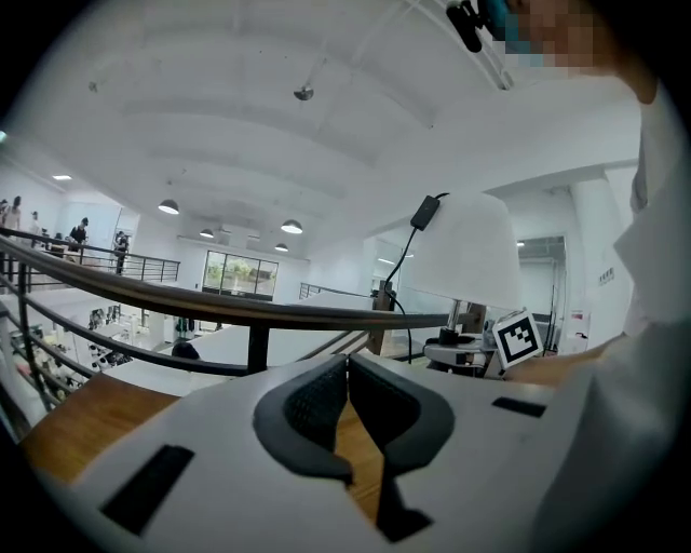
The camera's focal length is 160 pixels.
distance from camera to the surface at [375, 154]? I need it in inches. ~105 in
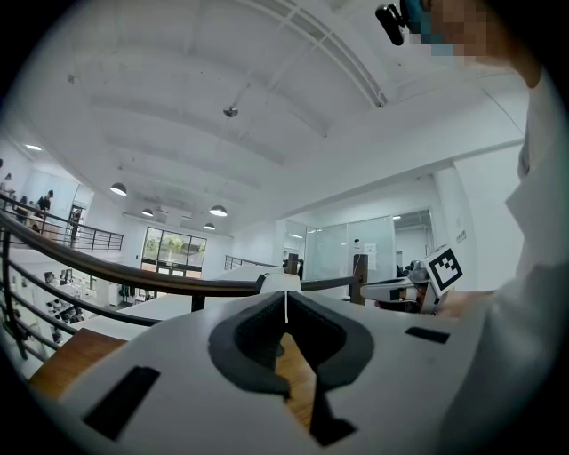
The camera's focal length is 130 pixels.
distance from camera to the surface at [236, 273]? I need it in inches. ~78 in
